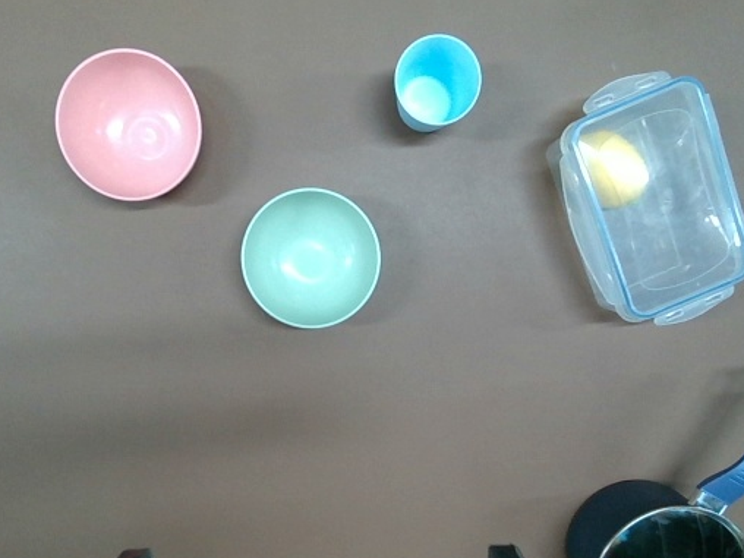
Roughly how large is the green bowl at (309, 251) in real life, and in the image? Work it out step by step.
Real size ≈ 13.7 cm
Edge pixels: (311, 188), (311, 327)
Apparent size = 327 - 188 = 139 px
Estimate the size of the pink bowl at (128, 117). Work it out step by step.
Real size ≈ 13.7 cm
Edge pixels: (128, 49), (128, 199)
Apparent size = 199 - 49 = 150 px
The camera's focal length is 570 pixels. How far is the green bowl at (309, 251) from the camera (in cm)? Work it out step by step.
Depth = focal length * real size / apparent size = 570 * 13.7 / 139 = 56.2 cm
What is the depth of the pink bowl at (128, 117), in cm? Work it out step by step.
Depth = focal length * real size / apparent size = 570 * 13.7 / 150 = 52.1 cm
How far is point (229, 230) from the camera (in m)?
0.59
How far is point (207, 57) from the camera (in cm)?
56.4
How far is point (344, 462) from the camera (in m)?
0.64
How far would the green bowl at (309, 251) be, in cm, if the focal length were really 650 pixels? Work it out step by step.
Depth = focal length * real size / apparent size = 650 * 13.7 / 139 = 64.1 cm
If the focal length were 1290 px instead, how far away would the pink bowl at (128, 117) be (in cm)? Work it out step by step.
Depth = focal length * real size / apparent size = 1290 * 13.7 / 150 = 117.8 cm
